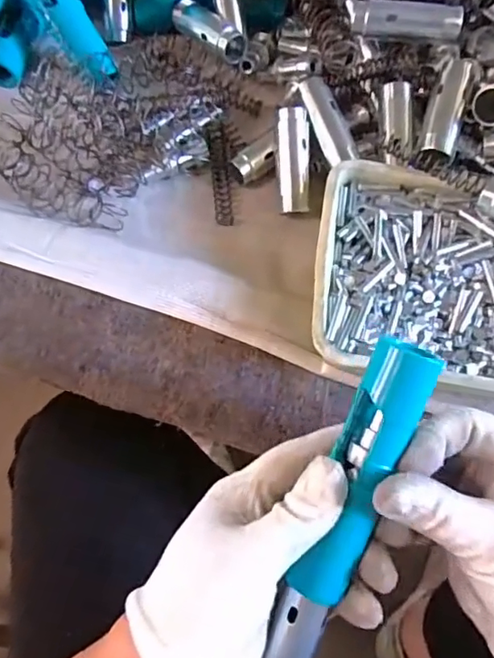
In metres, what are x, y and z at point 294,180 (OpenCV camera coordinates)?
(0.032, -0.099, 0.357)

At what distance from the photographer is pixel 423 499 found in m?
0.226

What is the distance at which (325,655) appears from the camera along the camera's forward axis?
0.830 metres

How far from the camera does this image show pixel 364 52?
374mm

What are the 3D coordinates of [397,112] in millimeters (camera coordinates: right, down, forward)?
(100, -144, 355)

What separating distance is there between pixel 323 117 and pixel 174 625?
30.3 cm

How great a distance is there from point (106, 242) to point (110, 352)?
0.232 feet

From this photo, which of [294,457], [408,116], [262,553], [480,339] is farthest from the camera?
[408,116]

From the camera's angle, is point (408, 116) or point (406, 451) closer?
point (406, 451)

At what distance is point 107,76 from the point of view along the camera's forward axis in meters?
0.378

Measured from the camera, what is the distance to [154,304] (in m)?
0.328

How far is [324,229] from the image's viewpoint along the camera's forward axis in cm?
32.6

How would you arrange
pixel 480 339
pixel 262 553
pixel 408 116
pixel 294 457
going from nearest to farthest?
pixel 262 553, pixel 294 457, pixel 480 339, pixel 408 116

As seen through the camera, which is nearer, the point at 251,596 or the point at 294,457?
the point at 251,596

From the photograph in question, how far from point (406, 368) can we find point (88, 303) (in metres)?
0.202

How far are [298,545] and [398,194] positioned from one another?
0.739 ft

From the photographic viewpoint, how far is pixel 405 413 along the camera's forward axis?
0.236 meters

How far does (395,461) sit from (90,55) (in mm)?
338

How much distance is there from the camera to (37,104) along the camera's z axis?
37.6 centimetres

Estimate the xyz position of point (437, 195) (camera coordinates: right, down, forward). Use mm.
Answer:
(119, -84, 337)

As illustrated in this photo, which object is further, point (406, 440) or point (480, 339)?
point (480, 339)

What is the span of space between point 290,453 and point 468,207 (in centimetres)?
19.1

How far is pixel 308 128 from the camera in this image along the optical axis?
356 millimetres
